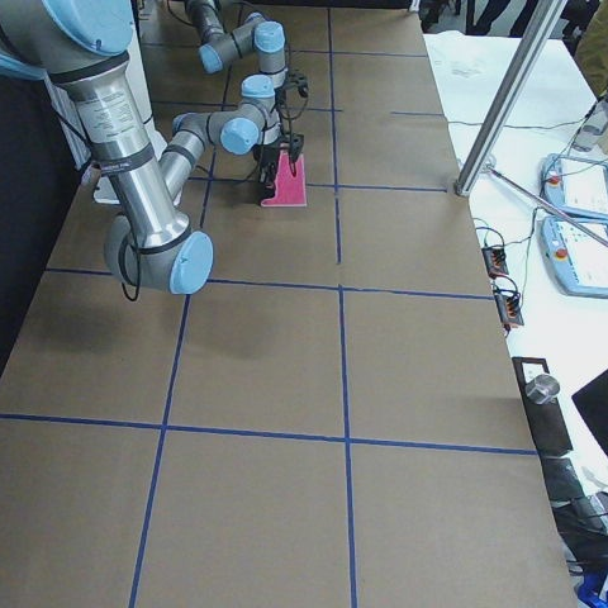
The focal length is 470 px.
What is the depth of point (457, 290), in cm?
123.5
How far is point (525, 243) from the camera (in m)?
1.469
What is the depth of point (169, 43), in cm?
197.1
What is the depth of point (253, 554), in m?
0.886
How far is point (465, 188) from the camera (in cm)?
140.6
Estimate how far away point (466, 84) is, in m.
1.985
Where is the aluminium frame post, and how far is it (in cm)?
(506, 107), 117.6 cm
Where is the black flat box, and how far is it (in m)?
(549, 427), 1.062 m
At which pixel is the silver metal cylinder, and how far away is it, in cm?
(541, 389), 108.9 cm
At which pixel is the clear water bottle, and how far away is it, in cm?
(590, 137), 164.5 cm
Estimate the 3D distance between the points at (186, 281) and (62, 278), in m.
0.582
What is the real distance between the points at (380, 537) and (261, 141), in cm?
92.3
